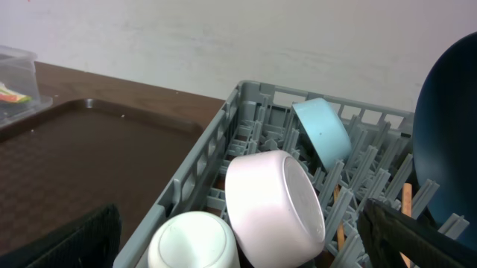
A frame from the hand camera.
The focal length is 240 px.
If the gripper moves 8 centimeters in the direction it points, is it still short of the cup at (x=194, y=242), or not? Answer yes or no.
No
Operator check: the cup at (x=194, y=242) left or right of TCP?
left
